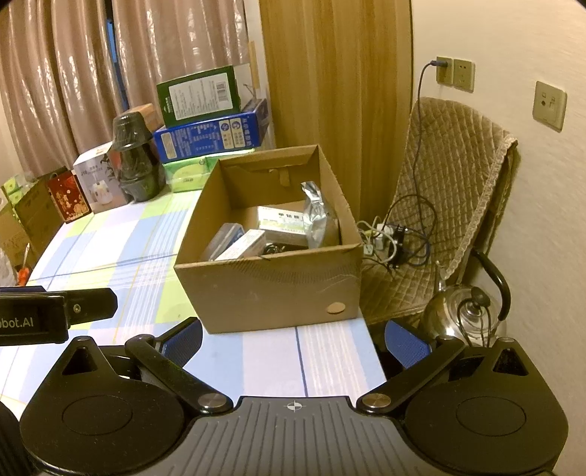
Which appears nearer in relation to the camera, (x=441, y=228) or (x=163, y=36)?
(x=441, y=228)

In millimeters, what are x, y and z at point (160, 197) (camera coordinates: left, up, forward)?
(370, 117, 720)

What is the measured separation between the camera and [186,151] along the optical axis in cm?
65.0

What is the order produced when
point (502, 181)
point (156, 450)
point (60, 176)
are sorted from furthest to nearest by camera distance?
1. point (60, 176)
2. point (502, 181)
3. point (156, 450)

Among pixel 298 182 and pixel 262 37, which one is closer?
pixel 298 182

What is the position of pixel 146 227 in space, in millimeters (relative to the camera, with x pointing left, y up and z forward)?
(353, 30, 609)

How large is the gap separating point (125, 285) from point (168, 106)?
42.8cm

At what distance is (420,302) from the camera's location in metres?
0.726

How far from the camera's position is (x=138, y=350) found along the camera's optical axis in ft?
0.238

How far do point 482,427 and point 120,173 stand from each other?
83.5 cm

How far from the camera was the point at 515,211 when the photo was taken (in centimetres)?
51.0

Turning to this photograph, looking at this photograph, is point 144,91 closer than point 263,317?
No

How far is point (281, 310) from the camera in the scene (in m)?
0.333

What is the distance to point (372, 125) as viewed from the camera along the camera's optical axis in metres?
0.880

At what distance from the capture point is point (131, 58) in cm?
116.9

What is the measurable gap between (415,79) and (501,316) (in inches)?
30.78

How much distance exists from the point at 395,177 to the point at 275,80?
574 mm

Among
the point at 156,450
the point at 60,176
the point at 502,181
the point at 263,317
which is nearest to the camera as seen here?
the point at 156,450

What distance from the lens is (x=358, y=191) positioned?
102.7 centimetres

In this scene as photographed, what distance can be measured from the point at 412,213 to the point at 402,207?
0.234 ft

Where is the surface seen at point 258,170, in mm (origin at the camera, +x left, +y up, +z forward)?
(69, 138, 556)

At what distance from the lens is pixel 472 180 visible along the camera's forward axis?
0.562 meters

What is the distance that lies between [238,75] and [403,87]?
22.45 inches
